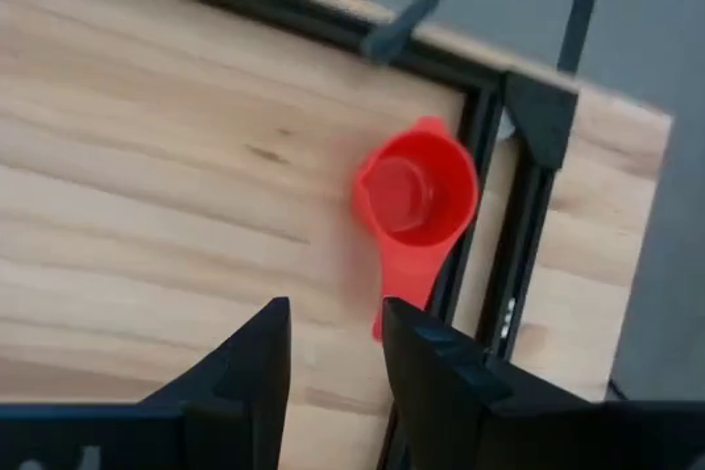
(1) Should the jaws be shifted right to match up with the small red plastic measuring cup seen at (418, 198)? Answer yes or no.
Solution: yes
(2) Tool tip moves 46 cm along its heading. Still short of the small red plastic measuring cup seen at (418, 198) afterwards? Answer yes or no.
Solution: no
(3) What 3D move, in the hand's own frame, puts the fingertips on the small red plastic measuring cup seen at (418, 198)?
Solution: 7.4 cm to the right, 2.5 cm down and 20.5 cm forward
